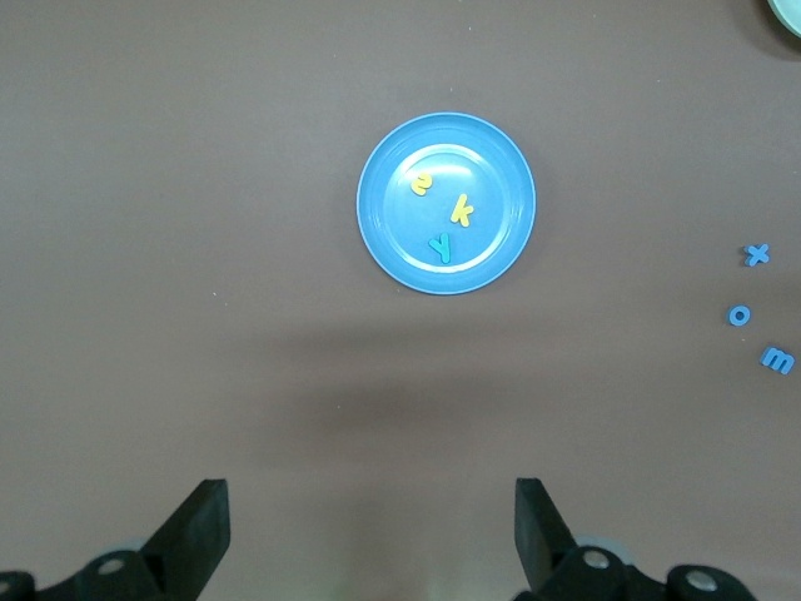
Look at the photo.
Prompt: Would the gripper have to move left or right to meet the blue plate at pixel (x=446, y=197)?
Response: Right.

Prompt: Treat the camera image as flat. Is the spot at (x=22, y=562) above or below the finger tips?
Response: Below.

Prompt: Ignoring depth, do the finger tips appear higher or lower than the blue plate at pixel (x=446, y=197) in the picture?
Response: Lower.

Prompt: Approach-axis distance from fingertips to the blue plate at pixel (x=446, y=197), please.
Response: 15.8 inches.

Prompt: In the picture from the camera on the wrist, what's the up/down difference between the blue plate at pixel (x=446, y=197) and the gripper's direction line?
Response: 5.9 inches up.

